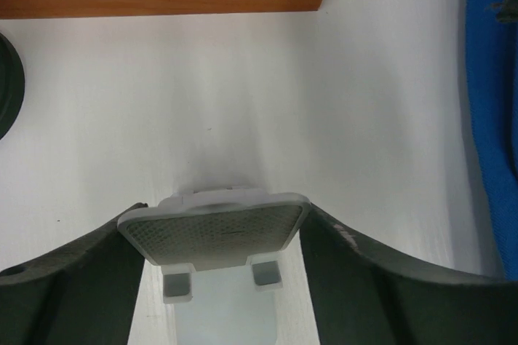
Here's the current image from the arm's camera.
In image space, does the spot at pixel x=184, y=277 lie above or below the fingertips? below
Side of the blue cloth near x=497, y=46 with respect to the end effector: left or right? right
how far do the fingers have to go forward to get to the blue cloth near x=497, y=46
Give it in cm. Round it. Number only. 11
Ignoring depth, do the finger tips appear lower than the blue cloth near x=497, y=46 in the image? yes
